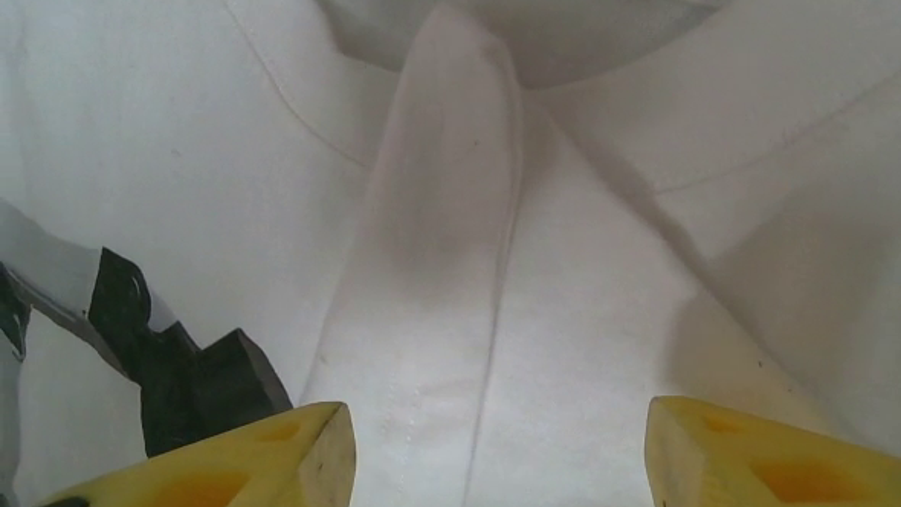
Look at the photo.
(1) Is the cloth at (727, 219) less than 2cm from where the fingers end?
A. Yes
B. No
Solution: B.
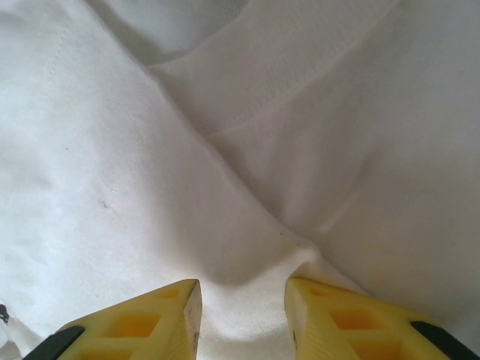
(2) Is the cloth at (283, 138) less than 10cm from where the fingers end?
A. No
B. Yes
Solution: B.
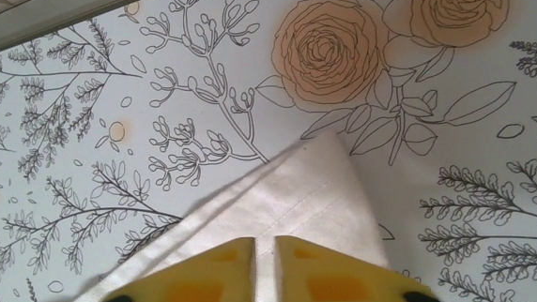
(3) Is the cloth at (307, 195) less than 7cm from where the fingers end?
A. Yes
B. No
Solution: A.
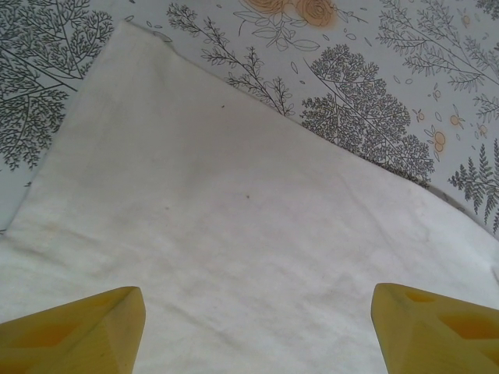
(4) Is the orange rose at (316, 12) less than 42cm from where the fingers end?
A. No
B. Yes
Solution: B.
